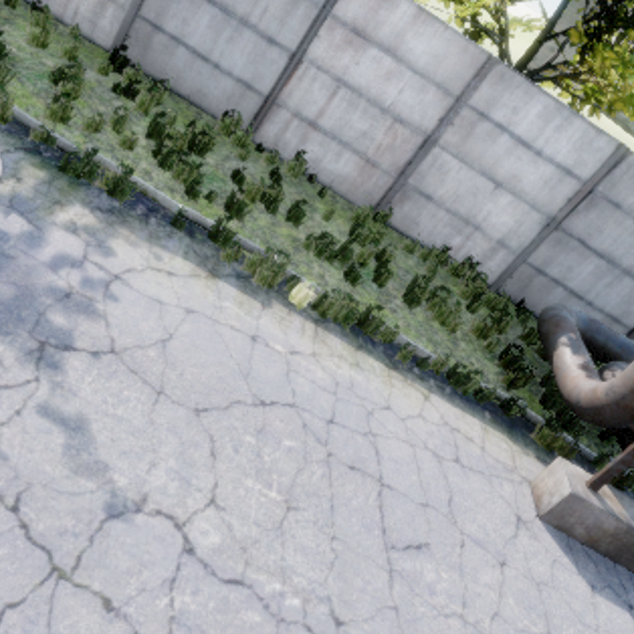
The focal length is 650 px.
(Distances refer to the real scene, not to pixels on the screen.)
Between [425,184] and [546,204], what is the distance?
91.1 inches

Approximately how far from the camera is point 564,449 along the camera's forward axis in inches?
394

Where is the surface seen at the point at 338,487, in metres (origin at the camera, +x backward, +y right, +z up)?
(-6.96, 0.20, -1.65)

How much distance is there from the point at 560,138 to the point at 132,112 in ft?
24.8

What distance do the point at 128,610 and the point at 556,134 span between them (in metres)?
10.1

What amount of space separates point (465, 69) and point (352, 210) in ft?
10.9

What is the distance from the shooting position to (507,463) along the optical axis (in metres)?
9.11

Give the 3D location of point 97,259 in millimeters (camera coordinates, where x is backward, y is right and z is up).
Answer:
(-7196, -2475, 689)

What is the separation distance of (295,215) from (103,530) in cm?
626

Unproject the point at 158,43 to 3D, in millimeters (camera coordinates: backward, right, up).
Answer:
(-10990, -2894, 4997)

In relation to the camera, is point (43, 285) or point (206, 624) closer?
point (206, 624)

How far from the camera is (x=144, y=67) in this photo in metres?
11.3

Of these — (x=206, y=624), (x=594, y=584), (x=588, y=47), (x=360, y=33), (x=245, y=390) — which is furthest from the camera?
(x=588, y=47)

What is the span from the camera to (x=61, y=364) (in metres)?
5.96

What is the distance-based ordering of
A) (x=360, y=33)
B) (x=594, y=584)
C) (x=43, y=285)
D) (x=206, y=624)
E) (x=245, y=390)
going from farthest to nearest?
1. (x=360, y=33)
2. (x=594, y=584)
3. (x=245, y=390)
4. (x=43, y=285)
5. (x=206, y=624)

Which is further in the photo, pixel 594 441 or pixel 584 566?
pixel 594 441

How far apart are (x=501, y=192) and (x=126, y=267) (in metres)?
7.63

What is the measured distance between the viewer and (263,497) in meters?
6.30

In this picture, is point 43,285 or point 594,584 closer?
point 43,285

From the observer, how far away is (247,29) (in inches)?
422

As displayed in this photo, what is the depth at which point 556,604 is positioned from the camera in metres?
7.68

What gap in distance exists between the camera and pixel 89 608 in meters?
4.78

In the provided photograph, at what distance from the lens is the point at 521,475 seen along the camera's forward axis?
9101 millimetres
